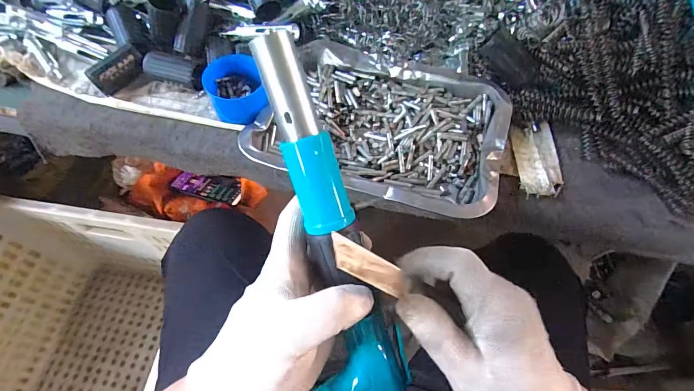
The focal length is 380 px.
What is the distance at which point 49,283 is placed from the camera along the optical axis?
88.3 centimetres

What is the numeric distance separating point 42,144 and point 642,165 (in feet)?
2.248

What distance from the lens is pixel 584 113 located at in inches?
15.63

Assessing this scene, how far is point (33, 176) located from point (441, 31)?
993 millimetres

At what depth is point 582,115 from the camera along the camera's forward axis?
0.399 metres

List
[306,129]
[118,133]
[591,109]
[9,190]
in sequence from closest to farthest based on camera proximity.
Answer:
1. [306,129]
2. [591,109]
3. [118,133]
4. [9,190]

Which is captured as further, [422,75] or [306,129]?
[422,75]

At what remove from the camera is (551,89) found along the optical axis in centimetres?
40.9

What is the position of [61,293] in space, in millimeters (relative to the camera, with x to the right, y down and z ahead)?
(-698, 239, 917)

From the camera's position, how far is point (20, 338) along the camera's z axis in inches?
32.44

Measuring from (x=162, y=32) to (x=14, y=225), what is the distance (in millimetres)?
600

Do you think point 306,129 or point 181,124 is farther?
point 181,124

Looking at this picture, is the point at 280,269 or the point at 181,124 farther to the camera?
the point at 181,124

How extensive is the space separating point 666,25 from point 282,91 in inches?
16.14

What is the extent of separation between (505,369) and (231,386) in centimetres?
15.0

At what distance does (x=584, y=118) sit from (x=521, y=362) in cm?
30.3

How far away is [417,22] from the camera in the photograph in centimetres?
46.0

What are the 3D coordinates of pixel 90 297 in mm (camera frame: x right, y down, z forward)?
(-643, 254, 940)

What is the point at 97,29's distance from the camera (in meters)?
0.510

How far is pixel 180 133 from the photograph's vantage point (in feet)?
1.388

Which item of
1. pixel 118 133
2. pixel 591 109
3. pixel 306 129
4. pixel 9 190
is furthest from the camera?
pixel 9 190

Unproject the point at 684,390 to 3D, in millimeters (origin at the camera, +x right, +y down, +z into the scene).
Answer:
(753, 435, 838)

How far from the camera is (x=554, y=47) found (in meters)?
0.391
